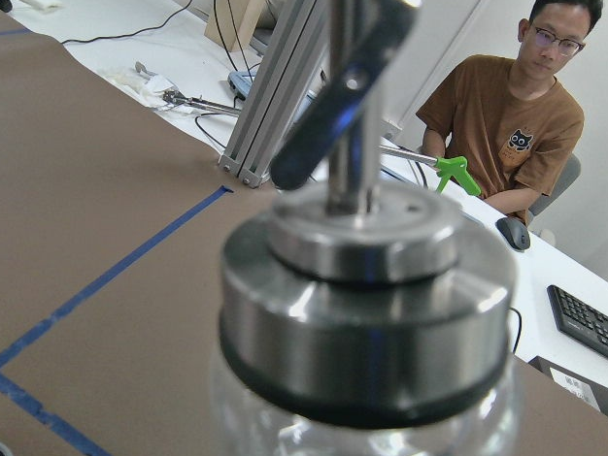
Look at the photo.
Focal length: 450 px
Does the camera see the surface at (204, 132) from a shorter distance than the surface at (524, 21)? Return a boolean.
true

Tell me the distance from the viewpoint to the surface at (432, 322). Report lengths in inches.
6.0 inches from the camera.

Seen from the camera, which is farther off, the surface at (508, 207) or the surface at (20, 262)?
The surface at (508, 207) lies farther out.

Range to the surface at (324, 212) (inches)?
Depth: 6.9 inches.

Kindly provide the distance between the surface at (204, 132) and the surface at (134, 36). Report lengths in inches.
Around 14.7 inches, point to point.

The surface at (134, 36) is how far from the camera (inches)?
Depth: 41.4 inches.

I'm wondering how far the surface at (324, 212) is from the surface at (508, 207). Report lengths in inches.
About 58.3 inches, straight-line.

